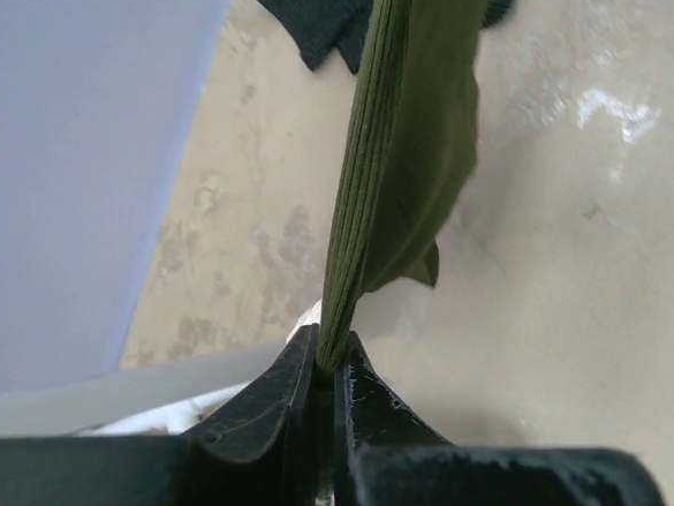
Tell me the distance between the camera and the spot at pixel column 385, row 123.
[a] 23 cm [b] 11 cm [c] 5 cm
b
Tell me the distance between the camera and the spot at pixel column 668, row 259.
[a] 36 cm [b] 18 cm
a
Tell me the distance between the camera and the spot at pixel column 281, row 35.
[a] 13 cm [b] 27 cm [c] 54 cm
c
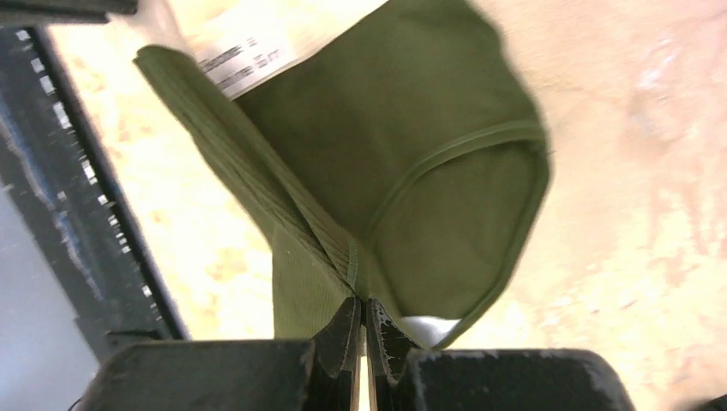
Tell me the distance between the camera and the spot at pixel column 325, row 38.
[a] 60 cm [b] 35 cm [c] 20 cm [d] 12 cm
c
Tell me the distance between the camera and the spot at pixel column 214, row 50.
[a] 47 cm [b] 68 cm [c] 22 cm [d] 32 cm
c
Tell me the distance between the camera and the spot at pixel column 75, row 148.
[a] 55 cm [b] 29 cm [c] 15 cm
b
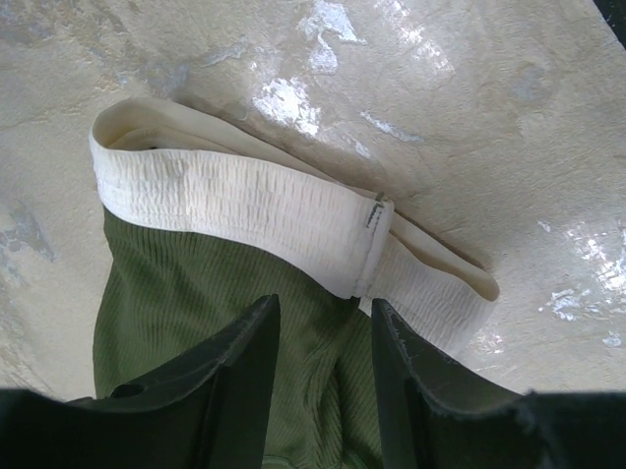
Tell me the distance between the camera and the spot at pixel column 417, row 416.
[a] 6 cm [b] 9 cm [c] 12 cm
a
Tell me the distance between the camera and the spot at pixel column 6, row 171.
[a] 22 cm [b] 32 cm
a
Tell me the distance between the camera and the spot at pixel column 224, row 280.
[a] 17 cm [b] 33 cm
a
